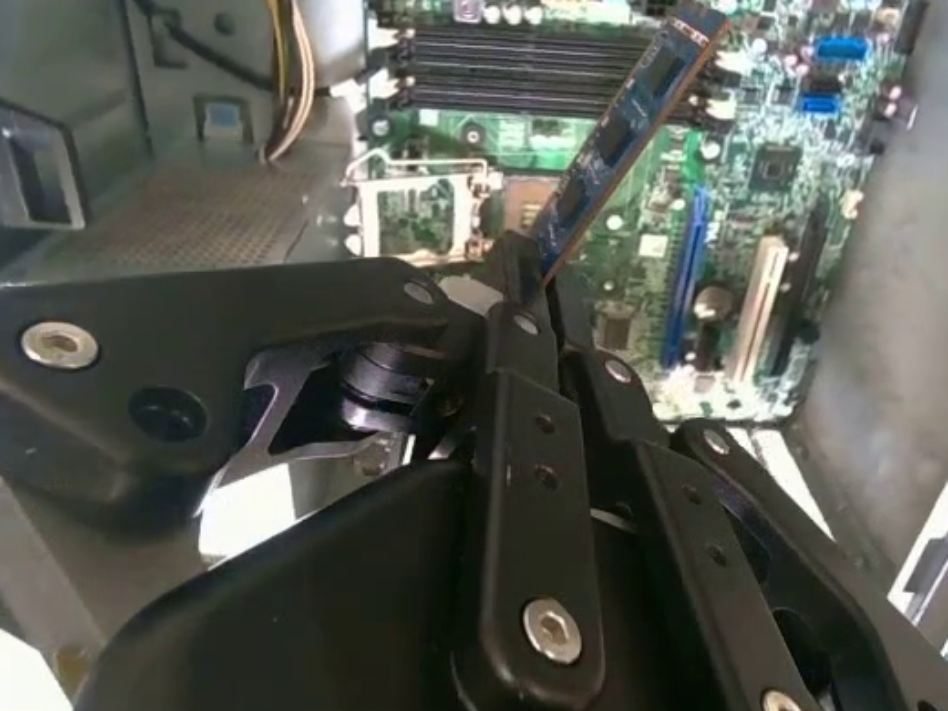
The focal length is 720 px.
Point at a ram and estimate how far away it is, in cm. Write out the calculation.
Position in the image: (624, 137)
Edge pixels: (542, 260), (706, 8)
Span in pixels = sqrt((706 - 542)**2 + (260 - 8)**2) = 301 px
Physical span ~ 5.9 cm
Distance = focal length * physical span / span in pixels = 720 * 5.9 / 301 = 14.1 cm
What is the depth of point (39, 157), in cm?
20.1
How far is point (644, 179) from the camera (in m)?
0.35
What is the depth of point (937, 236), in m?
0.30
